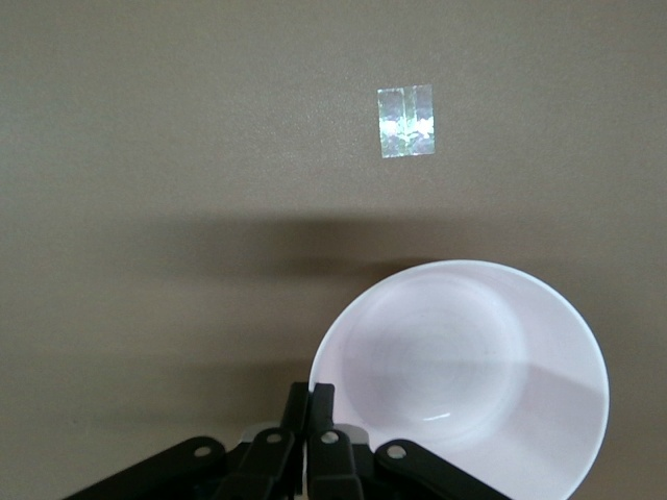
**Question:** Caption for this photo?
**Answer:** Gripper at a bowl's rim

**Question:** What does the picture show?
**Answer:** A black robotic gripper is at the rim of an empty white bowl over a plain brownish surface with a small shiny square patch on it.

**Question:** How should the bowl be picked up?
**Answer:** Grip it gently by the rim and keep it level as you lift.

**Question:** the pink bowl @ (460, 376) vs the spot at pixel (460, 18), which is further away
**Answer:** pink bowl @ (460, 376)

